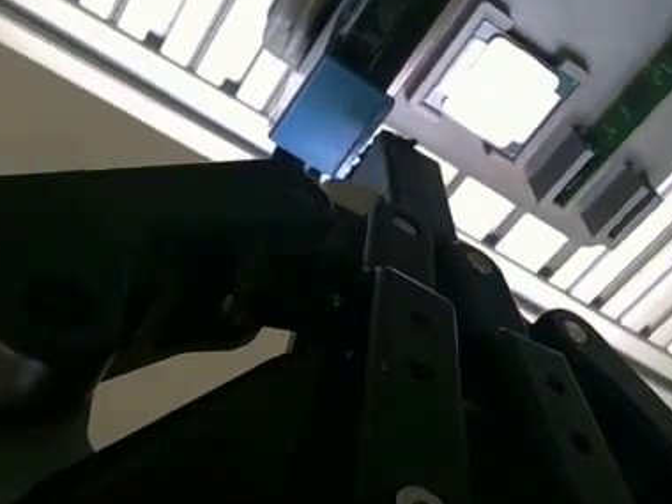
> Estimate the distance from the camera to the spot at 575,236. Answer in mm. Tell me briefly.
Close to 361 mm.
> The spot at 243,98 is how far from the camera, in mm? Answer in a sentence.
That's 343 mm.
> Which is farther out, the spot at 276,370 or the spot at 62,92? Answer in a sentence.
The spot at 62,92 is further.
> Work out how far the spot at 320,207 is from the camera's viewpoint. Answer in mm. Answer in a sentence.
The spot at 320,207 sits about 114 mm away.
